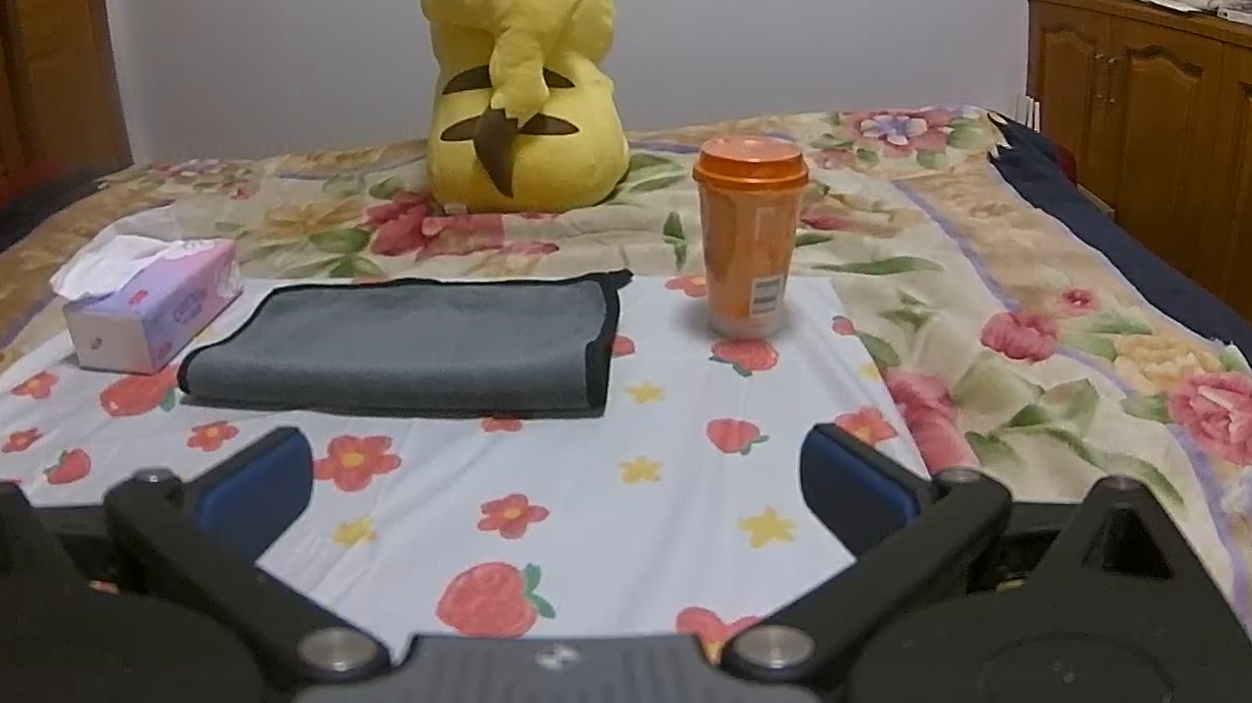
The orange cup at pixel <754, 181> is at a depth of 47.2 cm.
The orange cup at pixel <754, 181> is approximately 6.4 cm in width.
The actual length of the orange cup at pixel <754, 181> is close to 14.1 cm.
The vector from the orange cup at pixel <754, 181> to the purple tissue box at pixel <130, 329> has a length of 46.5 cm.
